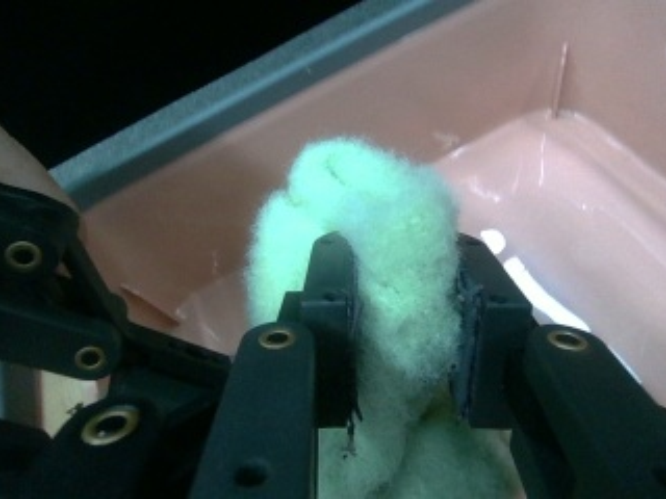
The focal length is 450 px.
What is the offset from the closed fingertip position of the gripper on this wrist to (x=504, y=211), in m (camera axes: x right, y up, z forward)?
(0.070, 0.025, 0.104)

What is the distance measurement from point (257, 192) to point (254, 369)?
0.153 meters

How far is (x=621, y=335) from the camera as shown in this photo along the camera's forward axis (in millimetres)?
176

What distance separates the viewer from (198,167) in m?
0.187

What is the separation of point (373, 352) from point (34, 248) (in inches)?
2.43

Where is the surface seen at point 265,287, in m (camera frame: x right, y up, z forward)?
(-0.014, -0.008, 0.097)

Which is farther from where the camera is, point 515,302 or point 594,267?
point 594,267

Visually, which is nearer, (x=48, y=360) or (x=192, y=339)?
(x=48, y=360)

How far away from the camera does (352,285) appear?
0.079 metres

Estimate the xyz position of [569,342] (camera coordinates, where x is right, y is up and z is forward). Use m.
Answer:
(0.036, -0.014, 0.068)

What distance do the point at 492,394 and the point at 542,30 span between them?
18.6cm

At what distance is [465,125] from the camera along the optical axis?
22.8 cm

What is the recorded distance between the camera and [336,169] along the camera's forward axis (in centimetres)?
9.3

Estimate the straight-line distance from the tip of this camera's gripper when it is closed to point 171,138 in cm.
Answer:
11.0

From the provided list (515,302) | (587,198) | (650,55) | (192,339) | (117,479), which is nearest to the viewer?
(117,479)

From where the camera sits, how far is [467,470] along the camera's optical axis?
0.080 meters

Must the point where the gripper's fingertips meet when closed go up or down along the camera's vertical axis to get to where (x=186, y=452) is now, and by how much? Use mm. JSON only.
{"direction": "down", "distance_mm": 21}

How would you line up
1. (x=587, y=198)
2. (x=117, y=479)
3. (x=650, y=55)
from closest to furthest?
(x=117, y=479)
(x=650, y=55)
(x=587, y=198)

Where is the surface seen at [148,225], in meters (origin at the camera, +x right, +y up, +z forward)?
(-0.079, 0.010, 0.198)

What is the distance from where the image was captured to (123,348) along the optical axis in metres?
0.083

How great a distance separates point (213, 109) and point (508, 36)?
0.133 m

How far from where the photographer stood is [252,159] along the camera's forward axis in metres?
0.194

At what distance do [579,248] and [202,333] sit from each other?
0.598 ft

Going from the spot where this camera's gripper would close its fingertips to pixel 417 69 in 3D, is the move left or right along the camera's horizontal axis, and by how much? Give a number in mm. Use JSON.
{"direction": "right", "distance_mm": 23}

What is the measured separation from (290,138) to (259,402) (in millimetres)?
153

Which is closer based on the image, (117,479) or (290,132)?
(117,479)

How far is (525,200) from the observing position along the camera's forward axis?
216 mm
